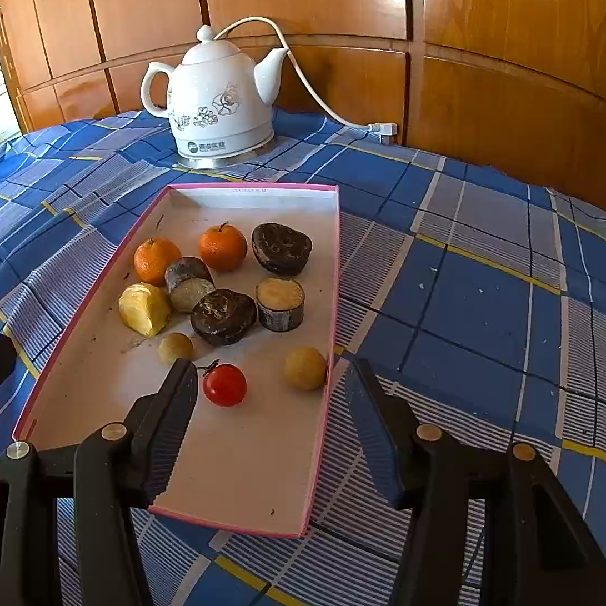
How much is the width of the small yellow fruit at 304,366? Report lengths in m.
approximately 0.025 m
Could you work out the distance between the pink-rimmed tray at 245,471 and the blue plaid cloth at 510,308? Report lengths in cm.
approximately 24.7 cm
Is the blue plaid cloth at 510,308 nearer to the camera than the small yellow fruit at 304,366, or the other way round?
the small yellow fruit
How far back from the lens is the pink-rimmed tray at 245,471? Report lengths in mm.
approximately 172 mm
